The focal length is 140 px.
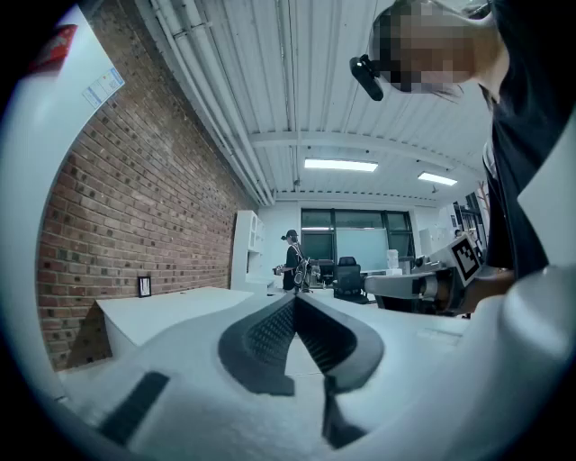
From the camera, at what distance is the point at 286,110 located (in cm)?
145.3

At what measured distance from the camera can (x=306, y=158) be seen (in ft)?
6.086

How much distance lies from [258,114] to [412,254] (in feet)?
16.594

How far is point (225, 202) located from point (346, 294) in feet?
8.541

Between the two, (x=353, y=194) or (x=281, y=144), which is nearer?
(x=281, y=144)

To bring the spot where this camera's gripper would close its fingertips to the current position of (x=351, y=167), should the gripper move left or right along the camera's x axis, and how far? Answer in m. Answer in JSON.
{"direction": "right", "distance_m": 0.905}

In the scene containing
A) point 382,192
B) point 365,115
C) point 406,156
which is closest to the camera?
point 365,115

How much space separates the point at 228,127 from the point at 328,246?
325.4 centimetres

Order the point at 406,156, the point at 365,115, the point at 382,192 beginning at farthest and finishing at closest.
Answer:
the point at 382,192 → the point at 406,156 → the point at 365,115

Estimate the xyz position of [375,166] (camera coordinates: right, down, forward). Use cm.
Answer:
(129.0, -98.0, 183.2)

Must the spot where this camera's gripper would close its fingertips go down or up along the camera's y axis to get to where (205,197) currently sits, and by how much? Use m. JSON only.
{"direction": "up", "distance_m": 0.428}

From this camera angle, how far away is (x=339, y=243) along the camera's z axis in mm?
3515

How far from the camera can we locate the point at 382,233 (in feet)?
11.680

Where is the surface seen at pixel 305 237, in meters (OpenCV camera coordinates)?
(0.331, 0.226, 3.585)

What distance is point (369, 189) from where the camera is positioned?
322.4cm

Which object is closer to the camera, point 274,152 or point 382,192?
point 274,152

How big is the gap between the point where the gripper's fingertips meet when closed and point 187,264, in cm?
154.1

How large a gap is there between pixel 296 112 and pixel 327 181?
71.18 inches

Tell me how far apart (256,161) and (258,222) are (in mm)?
1141

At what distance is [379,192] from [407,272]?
243.2 cm

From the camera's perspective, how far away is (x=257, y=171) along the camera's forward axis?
2.110m

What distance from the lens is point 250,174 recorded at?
7.135 feet

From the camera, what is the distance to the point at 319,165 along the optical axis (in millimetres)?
1939

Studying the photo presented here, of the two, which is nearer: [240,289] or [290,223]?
[240,289]

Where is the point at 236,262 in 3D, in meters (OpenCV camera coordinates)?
(-0.883, 0.526, 1.996)

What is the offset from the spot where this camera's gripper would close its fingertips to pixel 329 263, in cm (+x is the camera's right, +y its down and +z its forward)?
(94.0, 84.3, 328.6)

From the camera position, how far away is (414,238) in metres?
3.374
